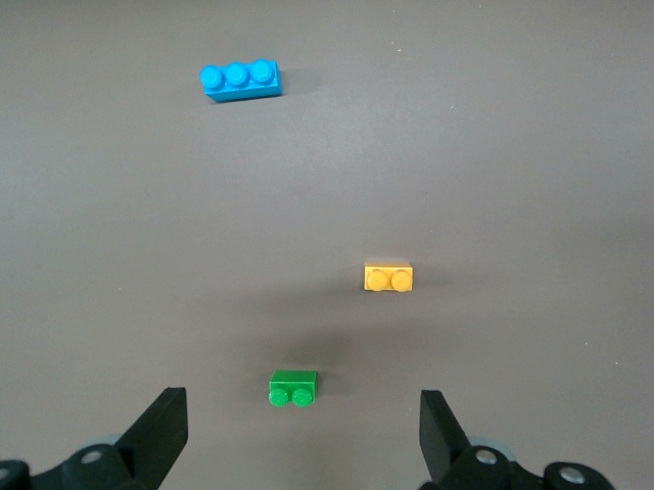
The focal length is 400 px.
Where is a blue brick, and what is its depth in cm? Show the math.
Position in the image: (239, 81)
Edges: (204, 84), (280, 76)
Apparent size = √((280 − 204)² + (84 − 76)²) = 76 px
Actual size ≈ 9.3 cm
Distance = focal length × actual size ÷ apparent size = 400 × 9.3 ÷ 76 = 48.9 cm
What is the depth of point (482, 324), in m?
0.563
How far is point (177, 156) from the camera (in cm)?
54.4
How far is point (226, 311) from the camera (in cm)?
57.3
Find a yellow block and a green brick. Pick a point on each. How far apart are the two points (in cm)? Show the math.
Yellow block: at (382, 276), depth ≈ 51.3 cm
Green brick: at (296, 387), depth ≈ 54.4 cm
Offset across the image ≈ 19.2 cm
Depth offset = 54.4 − 51.3 = 3.1 cm
Straight-line distance = √(offset across the image² + depth offset²) = √(19.2² + 3.1²) = 19.4 cm
